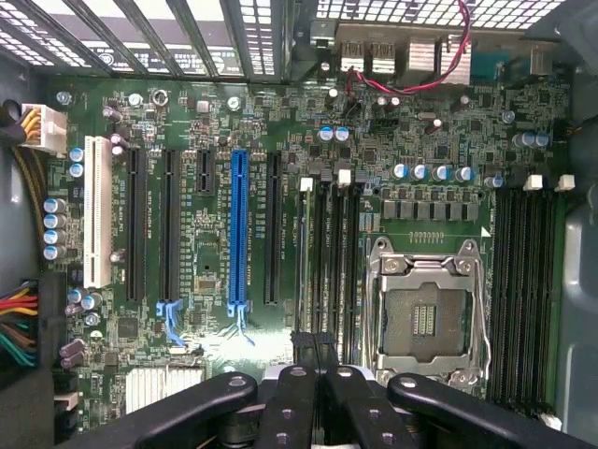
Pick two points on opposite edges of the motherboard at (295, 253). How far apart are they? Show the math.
Actual size ≈ 27.0 cm
Opposite edges: (56, 253), (499, 254)
Apparent size = sqrt((499 - 56)^2 + (254 - 253)^2) = 443 px
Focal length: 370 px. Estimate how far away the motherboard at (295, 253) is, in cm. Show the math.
Depth = focal length * actual size / apparent size = 370 * 27.0 / 443 = 22.6 cm
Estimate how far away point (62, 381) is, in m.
0.219
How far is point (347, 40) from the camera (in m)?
0.204
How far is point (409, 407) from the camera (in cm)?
9.5
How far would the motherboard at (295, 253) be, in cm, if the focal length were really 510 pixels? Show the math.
Depth = focal length * actual size / apparent size = 510 * 27.0 / 443 = 31.1 cm
